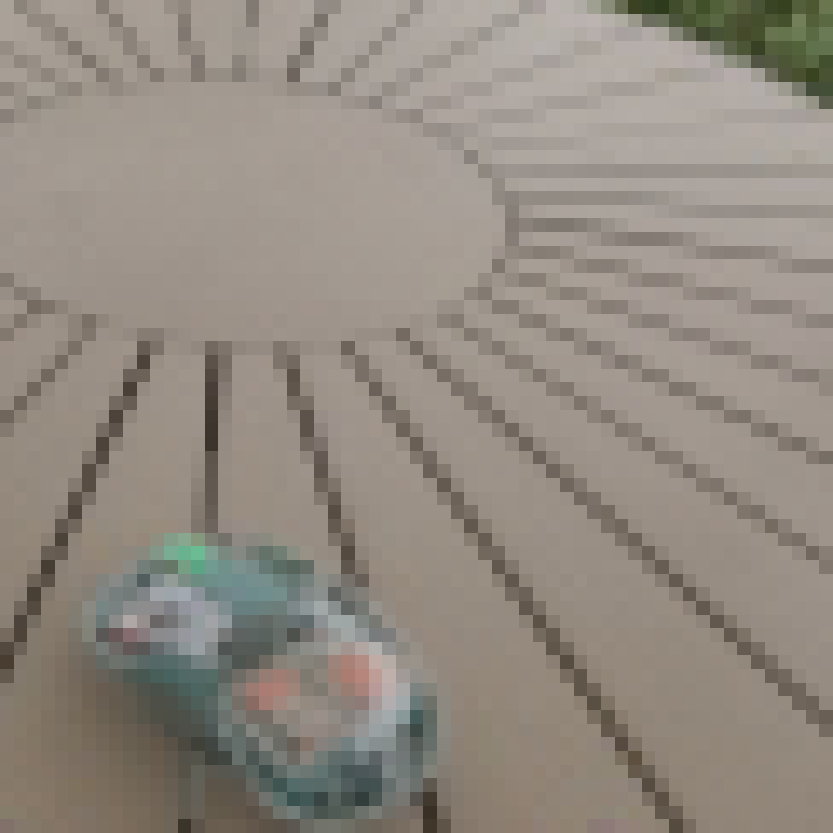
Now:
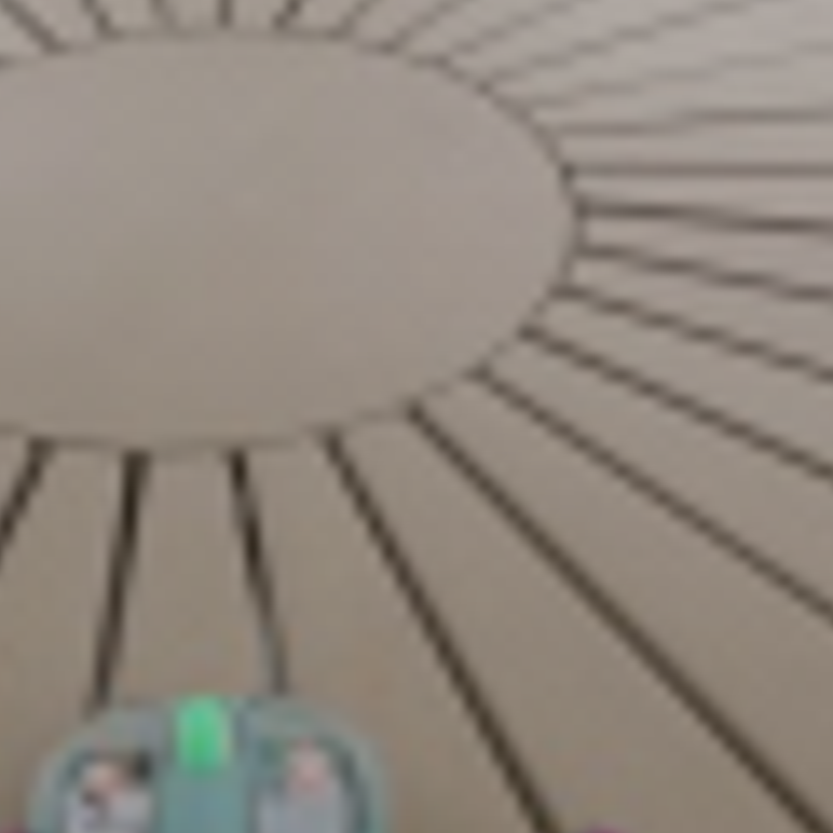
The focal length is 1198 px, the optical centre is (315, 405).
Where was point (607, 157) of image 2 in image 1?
[542, 189]
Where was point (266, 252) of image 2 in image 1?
[293, 235]
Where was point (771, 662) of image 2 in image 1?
[645, 494]
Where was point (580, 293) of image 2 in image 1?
[516, 275]
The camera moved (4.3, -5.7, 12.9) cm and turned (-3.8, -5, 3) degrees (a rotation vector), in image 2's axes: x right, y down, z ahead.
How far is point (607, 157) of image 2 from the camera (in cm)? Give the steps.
In image 1: (542, 189)
Lens distortion: too large to triangulate
Estimated depth ≈ 39.1 cm
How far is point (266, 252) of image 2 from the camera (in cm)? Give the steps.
In image 1: (293, 235)
Lens distortion: small
With the camera's turn undone = (293, 235) rotated by (3.8, 5, -3) degrees = (387, 151)
Disparity in x = 387 - 266 = 121 px
Pixels from centre = 387 - 315 = 72 px
Depth = (focal length · move right - pixels from centre · move ahead) / disparity = (1198 · 4.3 - 72 · 12.9) / 121 = (5151.4 - 928.8) / 121 = 4222.6 / 121 = 34.9 cm
